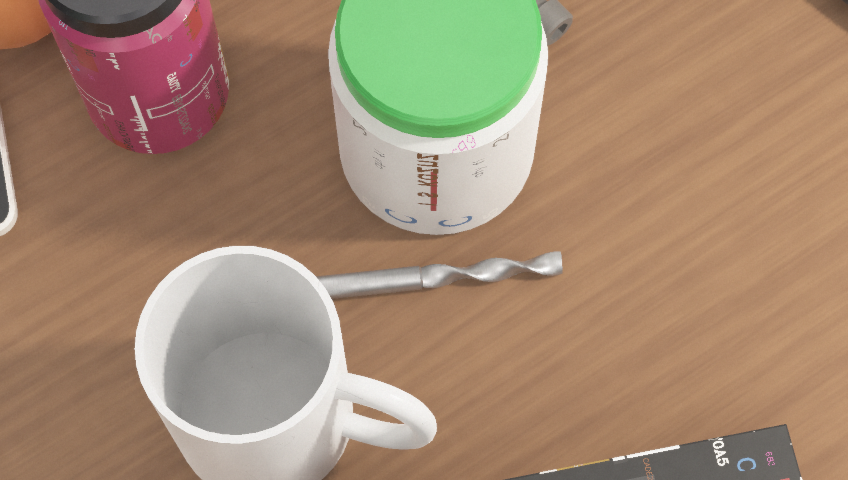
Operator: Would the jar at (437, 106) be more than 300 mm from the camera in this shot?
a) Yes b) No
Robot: a) Yes
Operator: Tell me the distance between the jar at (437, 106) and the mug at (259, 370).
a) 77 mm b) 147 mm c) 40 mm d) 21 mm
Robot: b) 147 mm
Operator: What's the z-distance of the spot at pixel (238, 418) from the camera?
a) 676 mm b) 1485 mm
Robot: a) 676 mm
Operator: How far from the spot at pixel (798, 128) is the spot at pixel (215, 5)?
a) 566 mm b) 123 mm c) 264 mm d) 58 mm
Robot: c) 264 mm
